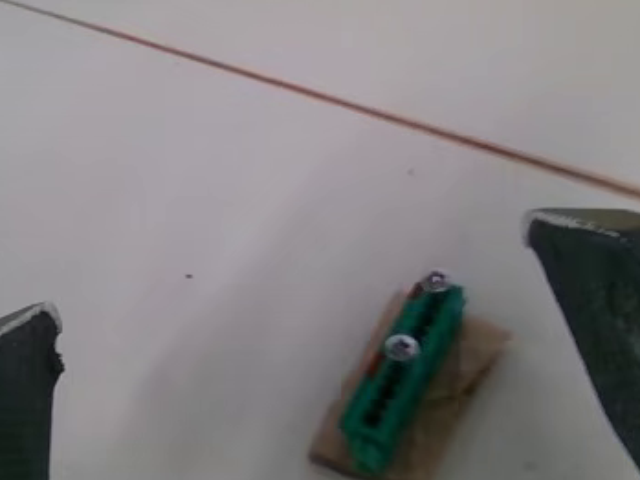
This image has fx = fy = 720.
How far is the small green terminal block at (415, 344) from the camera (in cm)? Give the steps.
Physical span ≈ 4.3 cm
Endpoints: (354, 460), (450, 280)
Apparent span = √((450 - 354)² + (460 - 280)²) = 204 px
Distance from the camera = focal length × physical span / apparent span = 720 × 4.3 / 204 = 15.2 cm
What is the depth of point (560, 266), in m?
0.095
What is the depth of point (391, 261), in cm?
18.3
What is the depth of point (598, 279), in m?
0.083
